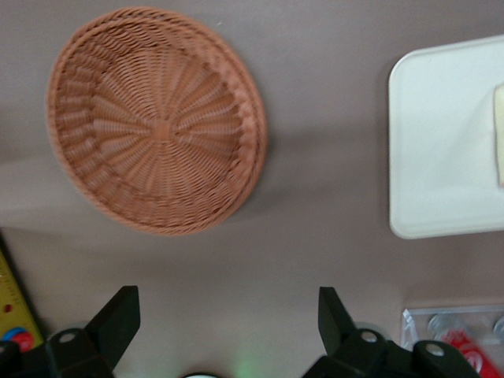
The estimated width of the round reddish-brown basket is 285 millimeters.
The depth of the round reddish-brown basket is 426 millimeters.
